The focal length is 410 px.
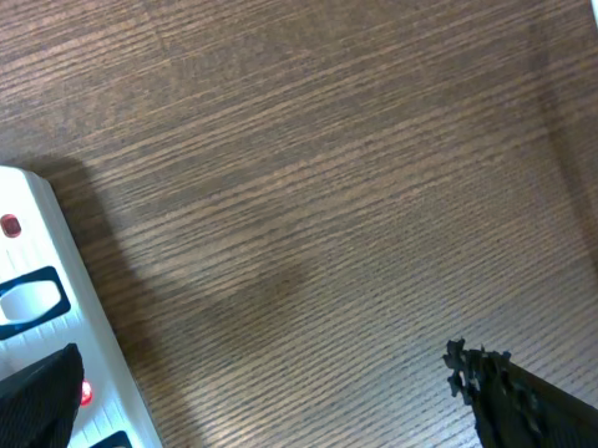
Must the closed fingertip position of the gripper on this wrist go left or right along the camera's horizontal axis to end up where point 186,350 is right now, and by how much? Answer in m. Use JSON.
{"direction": "left", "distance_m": 0.034}

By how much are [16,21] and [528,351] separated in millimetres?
228

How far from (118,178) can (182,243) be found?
1.29 inches

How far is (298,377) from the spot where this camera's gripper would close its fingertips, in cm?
5.4

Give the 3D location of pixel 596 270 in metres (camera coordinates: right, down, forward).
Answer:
(0.116, 0.018, 0.164)

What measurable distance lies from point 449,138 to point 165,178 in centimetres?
11.0

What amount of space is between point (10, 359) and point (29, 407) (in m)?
0.05

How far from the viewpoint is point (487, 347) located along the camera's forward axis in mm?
155

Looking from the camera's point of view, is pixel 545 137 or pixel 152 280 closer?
pixel 152 280

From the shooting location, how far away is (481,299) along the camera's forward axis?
0.16 m

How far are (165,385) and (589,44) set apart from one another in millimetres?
215

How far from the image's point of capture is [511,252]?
16.0 centimetres

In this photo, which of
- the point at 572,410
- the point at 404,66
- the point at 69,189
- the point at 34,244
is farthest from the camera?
the point at 404,66

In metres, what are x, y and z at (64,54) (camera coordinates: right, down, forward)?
(-0.087, -0.063, 0.143)

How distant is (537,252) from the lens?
0.16 metres

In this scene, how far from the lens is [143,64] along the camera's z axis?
5.79 inches

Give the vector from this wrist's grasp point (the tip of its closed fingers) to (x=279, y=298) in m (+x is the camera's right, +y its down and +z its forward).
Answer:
(-0.002, -0.008, 0.051)

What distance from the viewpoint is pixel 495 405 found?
0.09 metres

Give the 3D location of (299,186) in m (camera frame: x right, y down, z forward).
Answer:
(0.000, -0.014, 0.151)

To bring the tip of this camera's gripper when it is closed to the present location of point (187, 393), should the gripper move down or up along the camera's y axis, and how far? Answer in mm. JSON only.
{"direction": "down", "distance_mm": 25}

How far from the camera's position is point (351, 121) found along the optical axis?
0.16 m

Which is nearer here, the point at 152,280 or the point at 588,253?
the point at 152,280

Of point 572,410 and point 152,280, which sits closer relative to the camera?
point 572,410

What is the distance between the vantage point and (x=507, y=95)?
0.17m

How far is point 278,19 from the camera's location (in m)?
0.16

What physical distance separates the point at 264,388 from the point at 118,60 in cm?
13.1

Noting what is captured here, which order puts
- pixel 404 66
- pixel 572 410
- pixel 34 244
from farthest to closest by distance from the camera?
pixel 404 66 > pixel 34 244 > pixel 572 410
